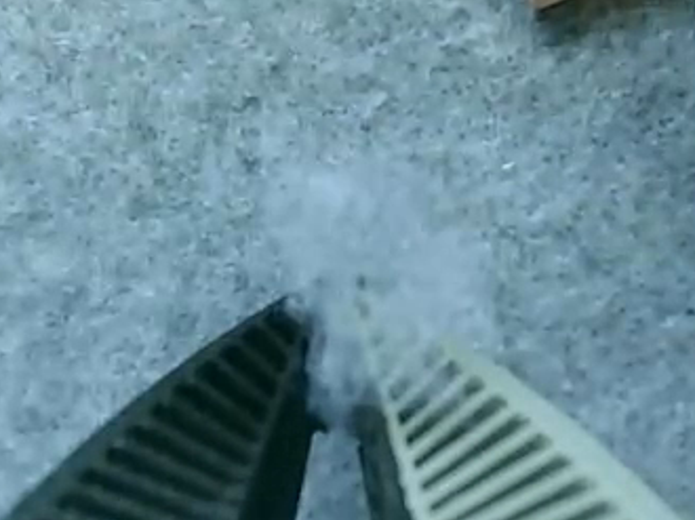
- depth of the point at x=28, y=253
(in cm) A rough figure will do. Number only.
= 14
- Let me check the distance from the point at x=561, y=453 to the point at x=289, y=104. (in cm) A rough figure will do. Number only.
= 6
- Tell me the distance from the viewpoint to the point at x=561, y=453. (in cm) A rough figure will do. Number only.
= 9
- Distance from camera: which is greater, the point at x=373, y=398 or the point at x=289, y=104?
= point at x=289, y=104
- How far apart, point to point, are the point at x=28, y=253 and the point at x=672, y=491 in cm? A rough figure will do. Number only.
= 10
